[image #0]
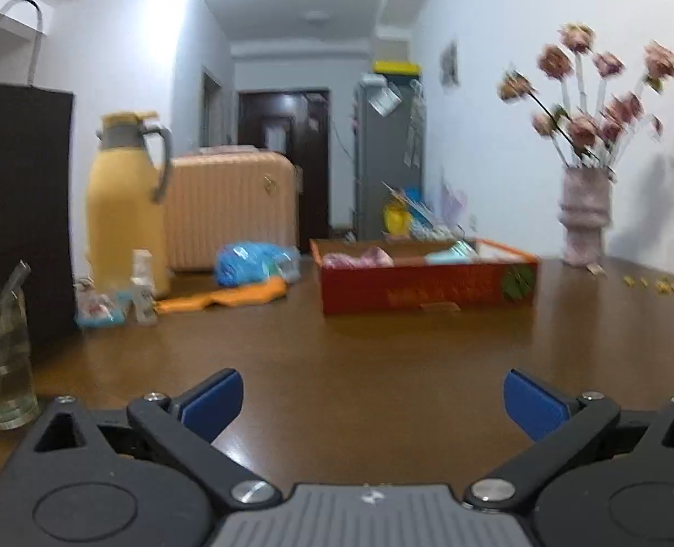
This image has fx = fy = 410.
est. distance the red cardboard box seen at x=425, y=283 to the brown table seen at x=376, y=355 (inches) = 6.3
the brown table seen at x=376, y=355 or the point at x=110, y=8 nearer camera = brown table seen at x=376, y=355
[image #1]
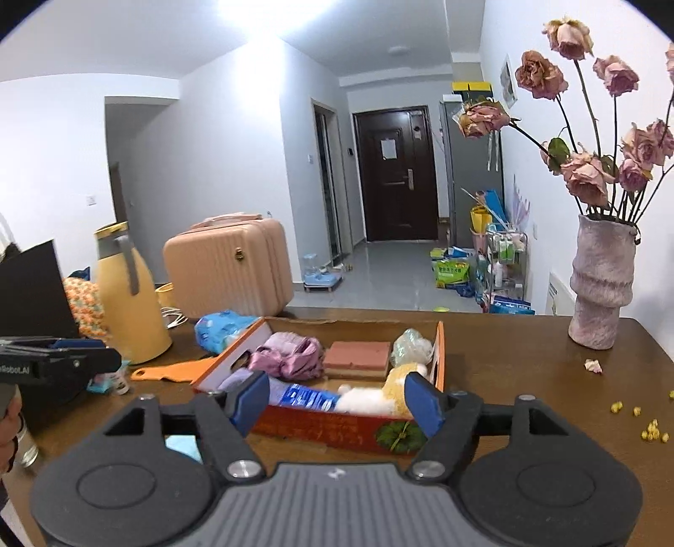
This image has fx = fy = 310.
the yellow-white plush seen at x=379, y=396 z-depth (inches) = 14.6
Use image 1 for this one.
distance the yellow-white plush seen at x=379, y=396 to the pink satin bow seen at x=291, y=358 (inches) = 6.7
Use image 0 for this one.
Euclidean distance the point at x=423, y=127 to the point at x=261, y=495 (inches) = 135.4
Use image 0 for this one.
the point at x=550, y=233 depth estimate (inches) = 54.3
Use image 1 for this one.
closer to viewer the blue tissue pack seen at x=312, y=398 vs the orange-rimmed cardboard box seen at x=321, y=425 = orange-rimmed cardboard box
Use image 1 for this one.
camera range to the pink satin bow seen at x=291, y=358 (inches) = 19.0
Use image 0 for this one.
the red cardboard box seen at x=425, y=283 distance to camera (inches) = 21.5
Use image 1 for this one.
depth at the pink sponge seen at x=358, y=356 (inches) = 19.4
